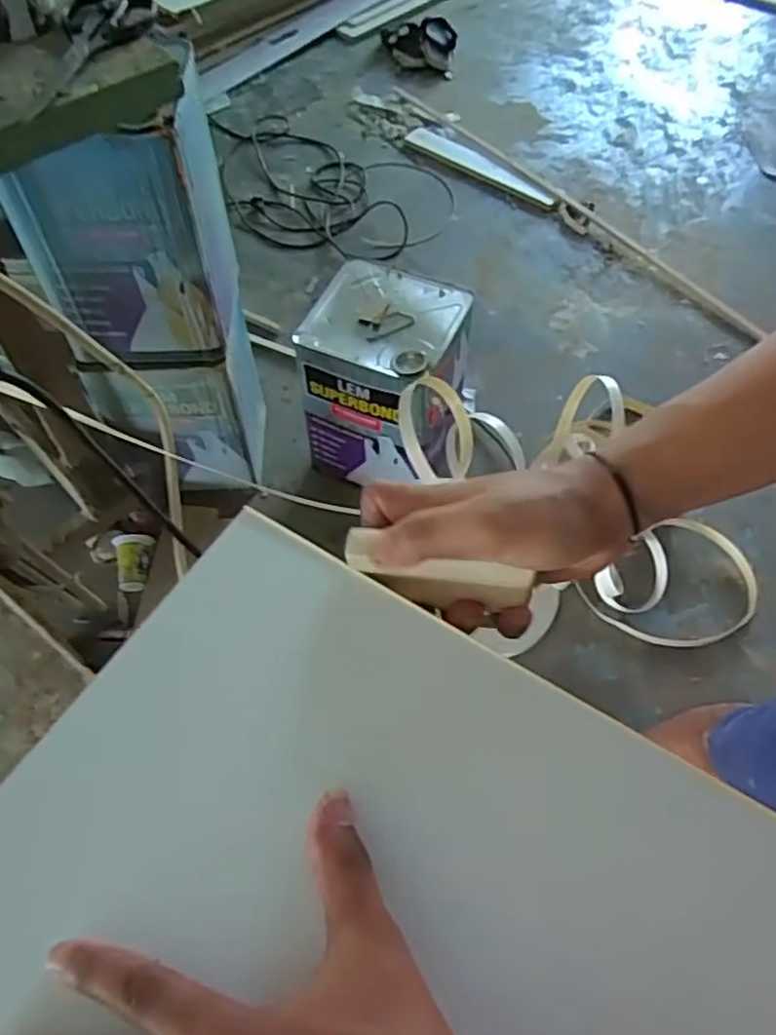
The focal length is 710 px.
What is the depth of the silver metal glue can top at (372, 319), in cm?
117.0
